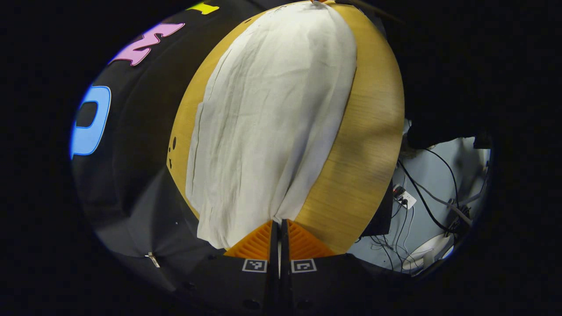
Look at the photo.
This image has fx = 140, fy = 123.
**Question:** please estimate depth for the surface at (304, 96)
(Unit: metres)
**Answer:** Close to 0.124 metres.

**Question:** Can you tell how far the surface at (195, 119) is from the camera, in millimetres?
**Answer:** The surface at (195, 119) sits about 291 millimetres away.

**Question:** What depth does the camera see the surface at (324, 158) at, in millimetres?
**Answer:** Approximately 122 millimetres.

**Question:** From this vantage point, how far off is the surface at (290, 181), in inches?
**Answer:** Looks like 5.2 inches.

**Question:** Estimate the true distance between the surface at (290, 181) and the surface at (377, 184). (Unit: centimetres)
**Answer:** approx 8.0 centimetres

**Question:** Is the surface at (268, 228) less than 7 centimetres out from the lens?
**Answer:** No

